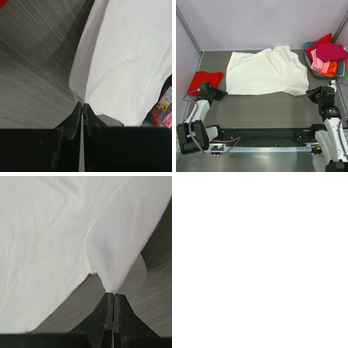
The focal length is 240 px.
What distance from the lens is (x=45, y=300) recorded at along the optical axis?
43.1 cm

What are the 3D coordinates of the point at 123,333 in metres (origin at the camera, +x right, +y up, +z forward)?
(0.013, -0.025, 0.082)

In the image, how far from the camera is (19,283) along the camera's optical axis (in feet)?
1.630

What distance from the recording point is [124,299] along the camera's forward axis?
12.7cm

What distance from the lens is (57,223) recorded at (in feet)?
1.301

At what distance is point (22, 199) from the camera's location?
493mm

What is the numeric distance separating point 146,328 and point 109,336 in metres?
0.016

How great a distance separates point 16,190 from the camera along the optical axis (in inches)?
20.10

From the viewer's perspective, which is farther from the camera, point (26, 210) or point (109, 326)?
point (26, 210)

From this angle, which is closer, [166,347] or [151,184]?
[166,347]

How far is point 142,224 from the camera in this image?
0.243 metres

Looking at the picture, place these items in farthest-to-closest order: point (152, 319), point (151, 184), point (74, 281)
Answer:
point (74, 281) > point (152, 319) > point (151, 184)

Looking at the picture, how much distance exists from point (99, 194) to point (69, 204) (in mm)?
68

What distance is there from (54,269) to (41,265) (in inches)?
1.43

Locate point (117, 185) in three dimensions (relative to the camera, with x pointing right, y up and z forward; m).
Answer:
(0.039, 0.095, 0.298)

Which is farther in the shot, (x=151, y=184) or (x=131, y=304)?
(x=131, y=304)

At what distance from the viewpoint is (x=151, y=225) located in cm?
23.9

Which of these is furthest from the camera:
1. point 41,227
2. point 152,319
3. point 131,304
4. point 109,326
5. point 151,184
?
point 41,227

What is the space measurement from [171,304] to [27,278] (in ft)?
0.972

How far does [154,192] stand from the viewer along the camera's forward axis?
0.245 meters

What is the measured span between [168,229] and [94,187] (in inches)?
4.88

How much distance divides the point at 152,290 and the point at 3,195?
0.409 metres

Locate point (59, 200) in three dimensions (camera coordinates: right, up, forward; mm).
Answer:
(-40, 97, 394)
